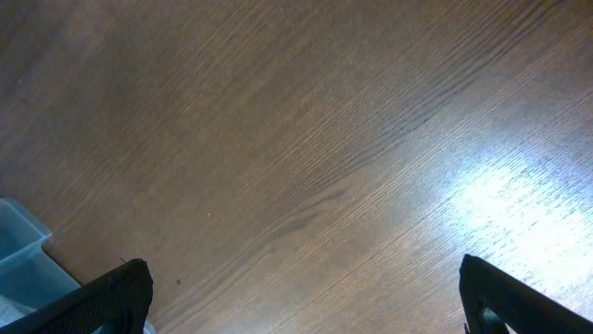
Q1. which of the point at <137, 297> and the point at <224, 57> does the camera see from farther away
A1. The point at <224, 57>

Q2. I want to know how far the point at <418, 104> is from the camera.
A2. 29.0 cm

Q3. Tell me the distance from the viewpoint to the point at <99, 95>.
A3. 30.7 cm

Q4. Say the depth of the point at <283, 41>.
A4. 28.8 cm

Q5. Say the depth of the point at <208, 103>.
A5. 30.2 cm

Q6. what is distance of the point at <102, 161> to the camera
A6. 32.0 cm

